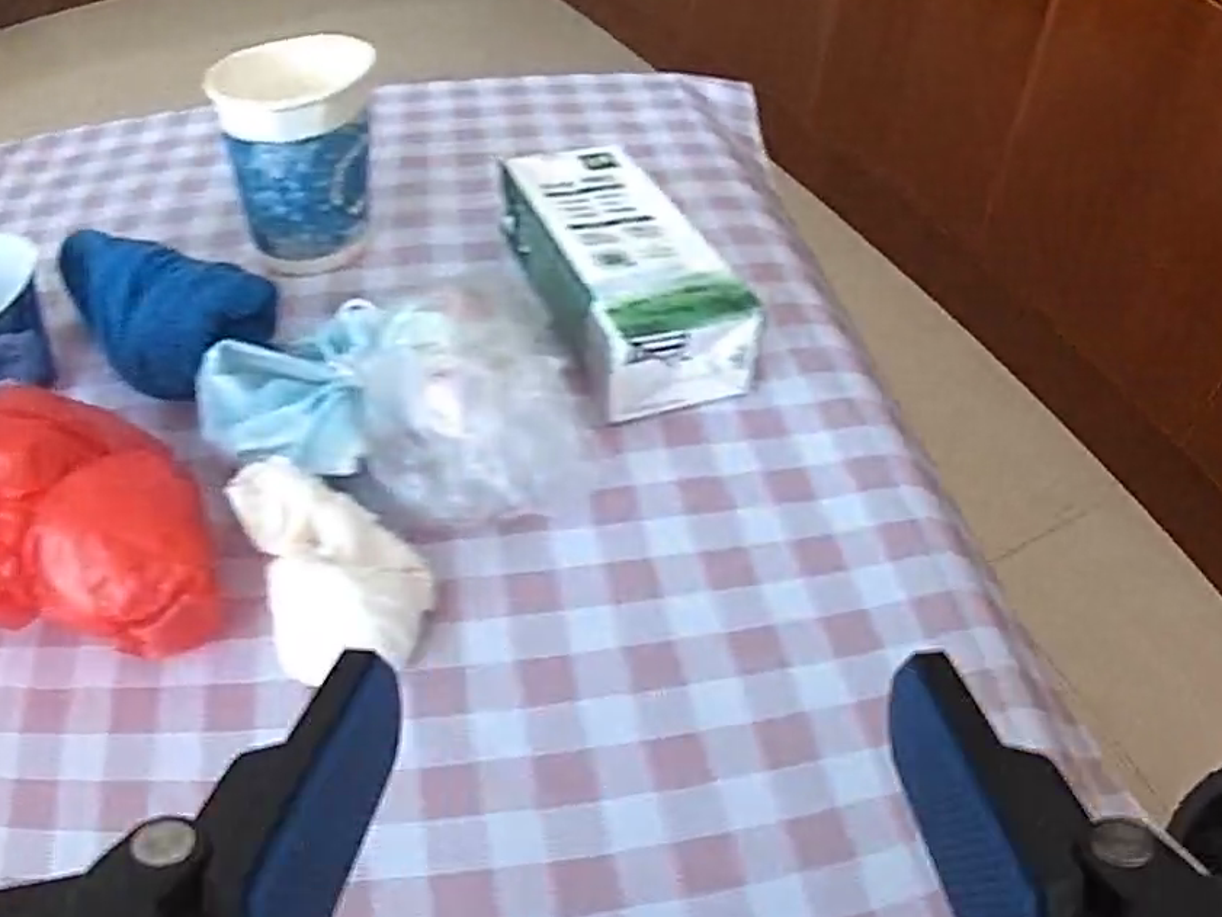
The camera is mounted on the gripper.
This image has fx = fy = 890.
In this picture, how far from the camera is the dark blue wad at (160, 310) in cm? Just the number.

25.7

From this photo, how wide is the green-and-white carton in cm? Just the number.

6.1

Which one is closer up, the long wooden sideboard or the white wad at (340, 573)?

white wad

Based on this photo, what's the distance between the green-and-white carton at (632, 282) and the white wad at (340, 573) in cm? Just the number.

13.7

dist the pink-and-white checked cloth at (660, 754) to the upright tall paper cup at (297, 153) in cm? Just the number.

24.2

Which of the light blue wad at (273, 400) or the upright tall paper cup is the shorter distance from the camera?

light blue wad

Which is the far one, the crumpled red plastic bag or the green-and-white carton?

green-and-white carton

